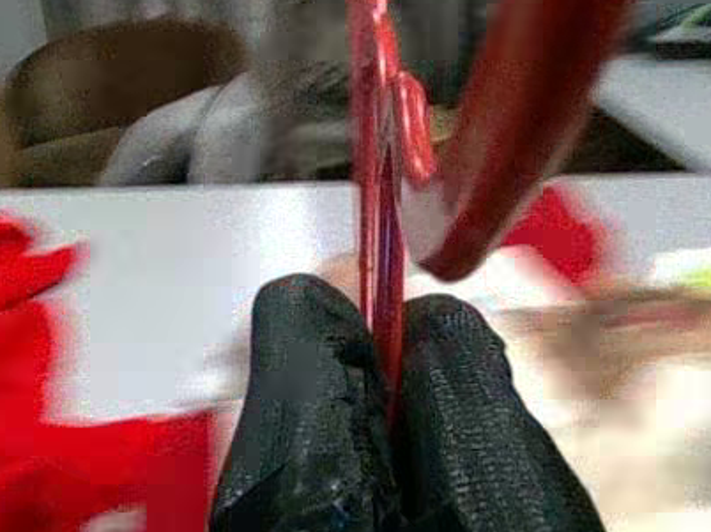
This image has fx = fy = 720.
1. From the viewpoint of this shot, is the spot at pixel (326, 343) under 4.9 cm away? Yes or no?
no
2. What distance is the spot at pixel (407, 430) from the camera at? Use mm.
70 mm
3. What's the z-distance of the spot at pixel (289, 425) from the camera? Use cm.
6.5 cm
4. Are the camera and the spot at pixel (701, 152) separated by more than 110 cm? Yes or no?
no
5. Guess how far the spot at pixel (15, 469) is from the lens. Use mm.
319 mm
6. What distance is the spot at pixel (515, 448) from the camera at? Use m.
0.064 m
